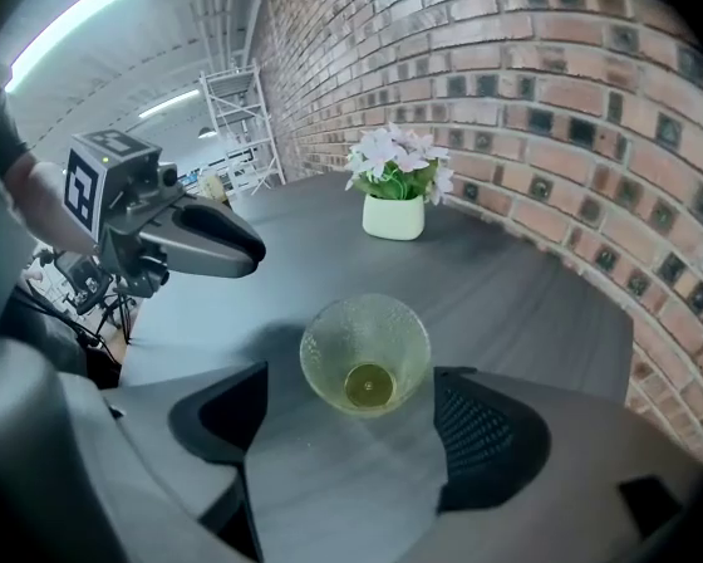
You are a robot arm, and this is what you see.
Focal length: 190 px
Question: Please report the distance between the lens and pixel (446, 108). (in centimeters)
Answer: 31.8 cm.

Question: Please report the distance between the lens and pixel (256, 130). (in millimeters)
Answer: I'd say 2338 mm.

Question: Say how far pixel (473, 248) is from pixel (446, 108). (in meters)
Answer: That's roughly 0.340 m.

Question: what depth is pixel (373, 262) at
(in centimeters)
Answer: Its depth is about 32.0 cm.

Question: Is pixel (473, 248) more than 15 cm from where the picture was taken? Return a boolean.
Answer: true

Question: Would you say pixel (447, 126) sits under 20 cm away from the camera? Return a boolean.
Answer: false

